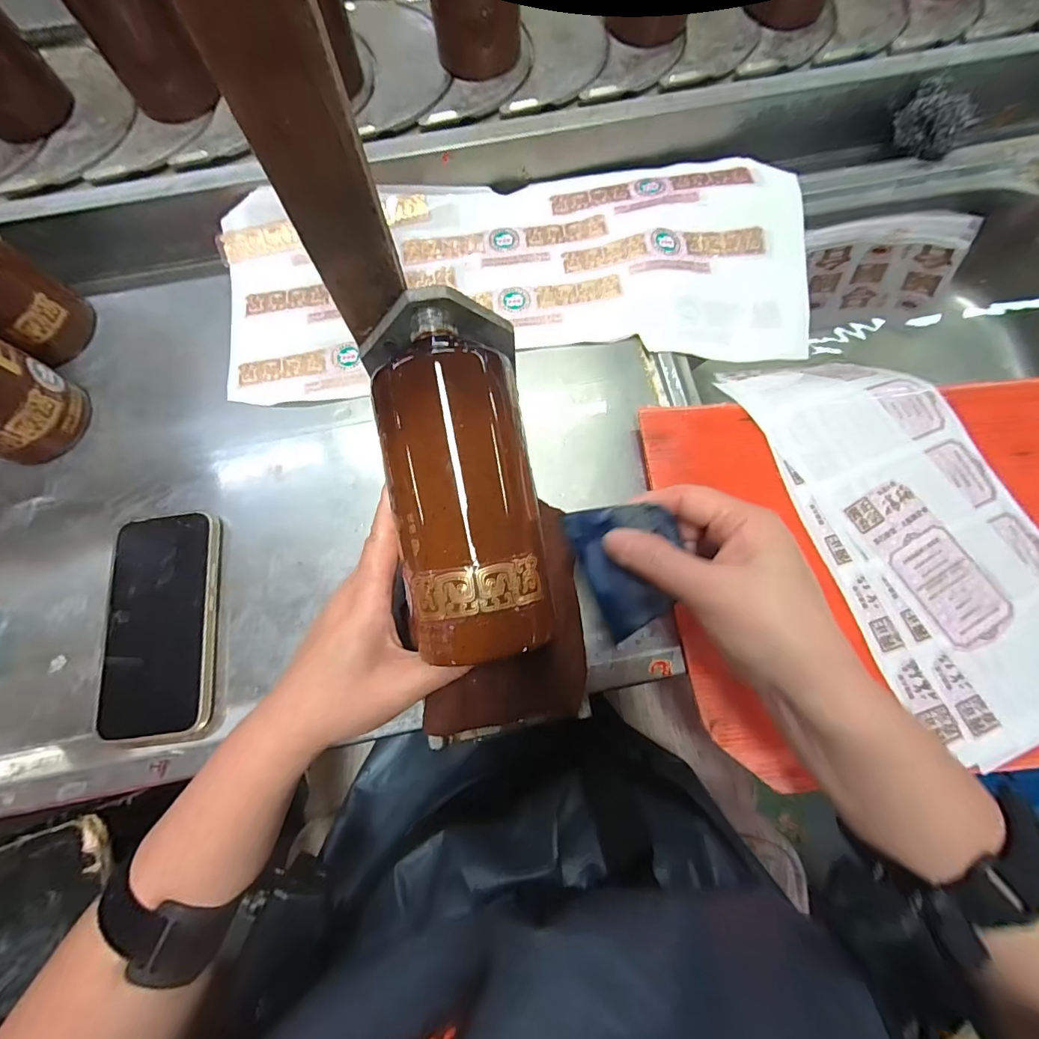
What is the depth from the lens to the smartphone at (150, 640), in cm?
33.1
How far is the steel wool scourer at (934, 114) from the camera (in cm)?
43.0
